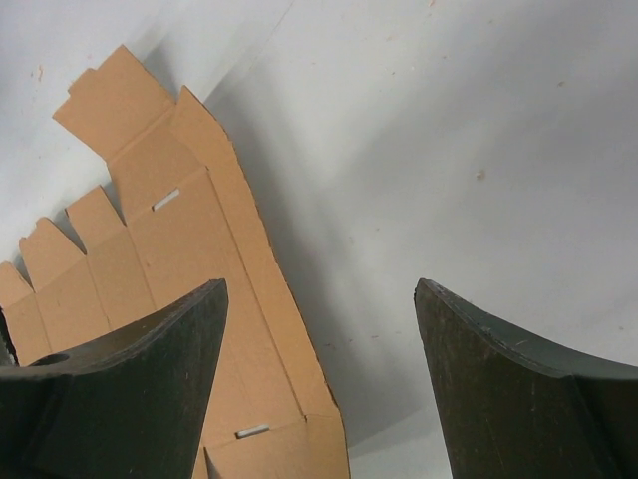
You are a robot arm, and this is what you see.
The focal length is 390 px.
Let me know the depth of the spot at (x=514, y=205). 19.7 centimetres.
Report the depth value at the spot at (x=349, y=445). 23.6 centimetres.
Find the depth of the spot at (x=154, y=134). 29.5 centimetres.
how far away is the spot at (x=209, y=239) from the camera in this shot 27.5 centimetres.
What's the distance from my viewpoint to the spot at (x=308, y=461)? 24.6 centimetres.
